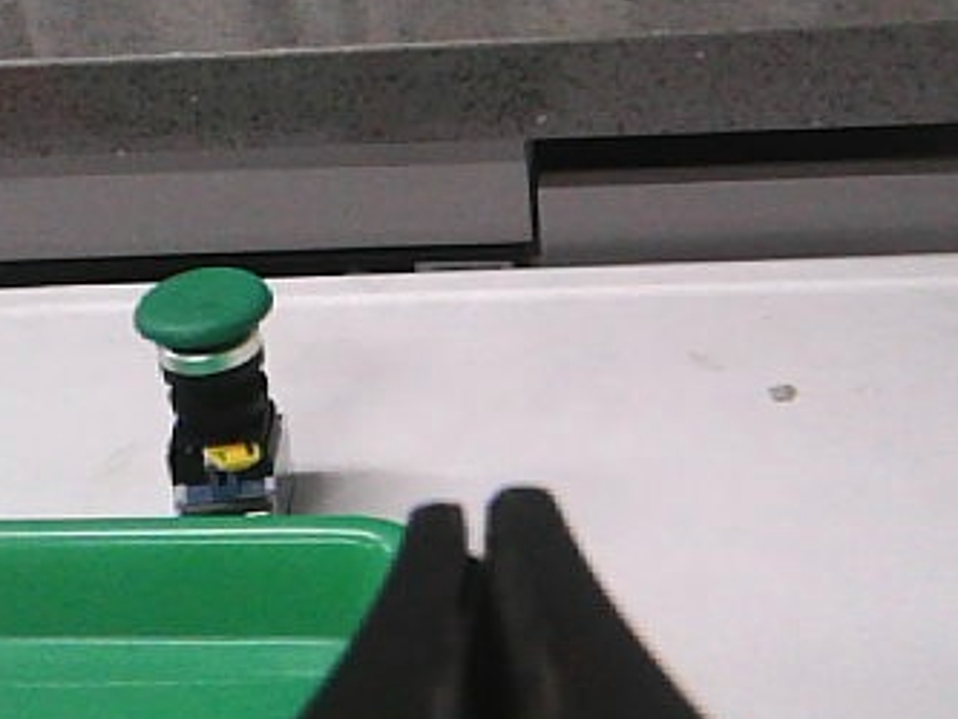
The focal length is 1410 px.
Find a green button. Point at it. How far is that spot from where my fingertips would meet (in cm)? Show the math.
Where the fingertips would meet: at (504, 605), depth ~ 11.7 cm
Green button: at (205, 309), depth ~ 38.9 cm
Forward = object depth - fingertip depth = 38.9 - 11.7 = 27.2 cm
Right of the fingertips ~ -7.5 cm
Down from the fingertips ~ -0.7 cm
Distance = sqrt(forward**2 + right**2 + down**2) = sqrt(27.2**2 + (-7.5)**2 + (-0.7)**2) = 28.2 cm
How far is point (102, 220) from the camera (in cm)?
56.9
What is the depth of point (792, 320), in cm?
50.8
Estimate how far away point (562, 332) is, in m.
0.513
